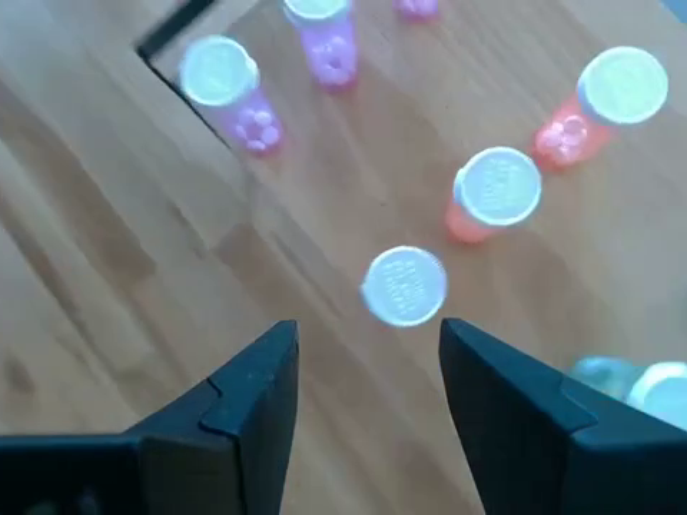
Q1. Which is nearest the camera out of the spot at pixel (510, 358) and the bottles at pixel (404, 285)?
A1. the spot at pixel (510, 358)

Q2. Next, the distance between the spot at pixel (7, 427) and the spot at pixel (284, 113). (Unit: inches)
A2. around 14.1 inches

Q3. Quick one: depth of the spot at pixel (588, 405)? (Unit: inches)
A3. around 2.6 inches

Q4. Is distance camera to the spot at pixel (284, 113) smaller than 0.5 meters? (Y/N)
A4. Y

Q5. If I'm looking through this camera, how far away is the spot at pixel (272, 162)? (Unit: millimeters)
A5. around 226 millimeters

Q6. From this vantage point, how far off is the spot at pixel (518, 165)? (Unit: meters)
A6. around 0.154 meters

